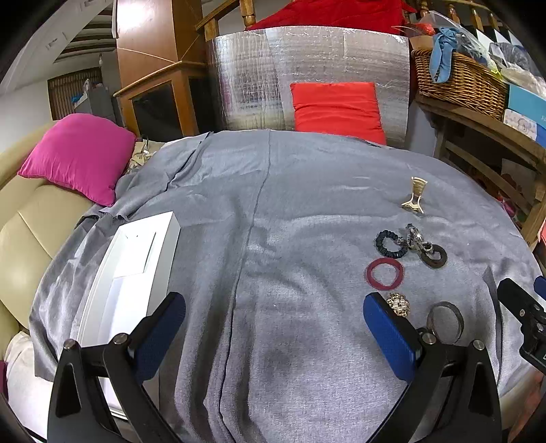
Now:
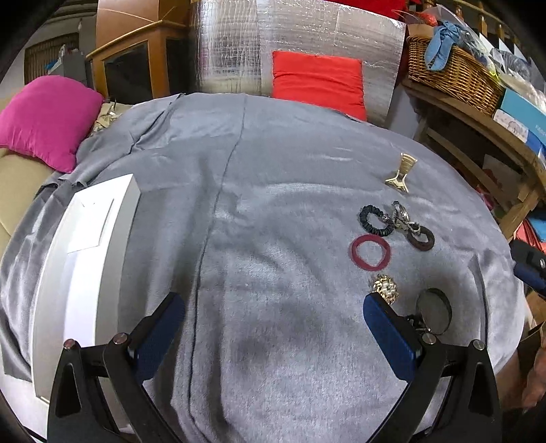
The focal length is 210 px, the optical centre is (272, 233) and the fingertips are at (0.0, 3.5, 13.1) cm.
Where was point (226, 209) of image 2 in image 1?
[258, 241]
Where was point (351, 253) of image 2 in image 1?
[366, 276]
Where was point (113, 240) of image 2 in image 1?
[158, 269]
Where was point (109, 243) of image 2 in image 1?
[155, 271]
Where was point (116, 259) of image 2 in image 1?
[161, 286]
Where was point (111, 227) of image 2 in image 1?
[155, 258]
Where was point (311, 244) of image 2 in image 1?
[331, 270]
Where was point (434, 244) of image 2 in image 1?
[447, 260]
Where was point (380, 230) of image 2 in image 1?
[394, 252]
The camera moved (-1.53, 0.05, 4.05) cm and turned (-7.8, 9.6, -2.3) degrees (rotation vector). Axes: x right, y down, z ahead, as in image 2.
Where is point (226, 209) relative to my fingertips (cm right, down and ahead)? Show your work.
Match in image 1: (258, 241)
Lens distortion: small
With the camera's turn undone = (258, 241) rotated by (7.8, -9.6, 2.3) degrees = (222, 211)
Disparity in x = 222 - 226 = -4 px, too small to triangulate
Depth by eye ≈ 29.1 cm
Right of the camera ≈ -6.4 cm
Down from the camera ≈ -3.5 cm
From the fingertips = (right, down, depth) - fingertips = (-6.4, -3.5, 29.1) - (0.0, 3.5, 13.1) = (-6.4, -7.0, 16.0) cm
Between the fingers? no
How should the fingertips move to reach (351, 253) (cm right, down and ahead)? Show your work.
Match in image 1: (366, 276)
Lens distortion: too large to triangulate
Depth by eye ≈ 23.7 cm
Right of the camera ≈ 9.4 cm
Down from the camera ≈ 2.3 cm
From the fingertips = (right, down, depth) - fingertips = (9.4, 2.3, 23.7) - (0.0, 3.5, 13.1) = (9.4, -1.2, 10.6) cm
Between the fingers? no
